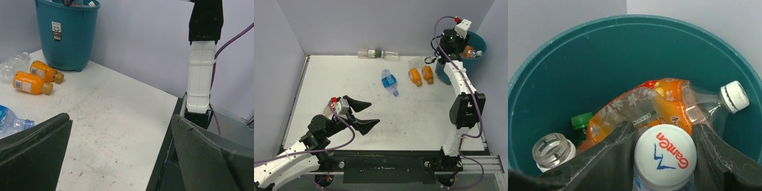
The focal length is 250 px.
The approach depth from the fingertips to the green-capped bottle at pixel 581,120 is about 8.6 cm.
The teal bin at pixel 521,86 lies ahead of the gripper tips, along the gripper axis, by 6.8 cm.
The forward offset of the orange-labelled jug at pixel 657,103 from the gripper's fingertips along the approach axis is 8.6 cm.
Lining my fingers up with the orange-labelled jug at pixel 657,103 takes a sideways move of 0.9 cm left.
